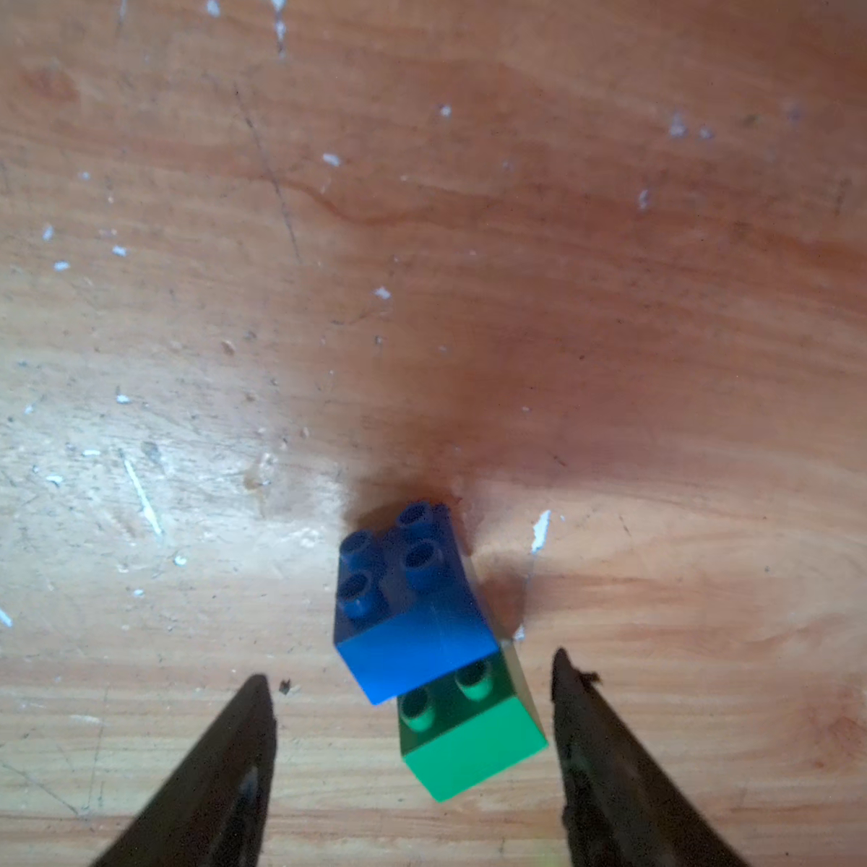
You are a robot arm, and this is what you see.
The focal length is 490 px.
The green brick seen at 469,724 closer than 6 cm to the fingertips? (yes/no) Yes.
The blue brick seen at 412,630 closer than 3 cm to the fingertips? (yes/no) Yes.
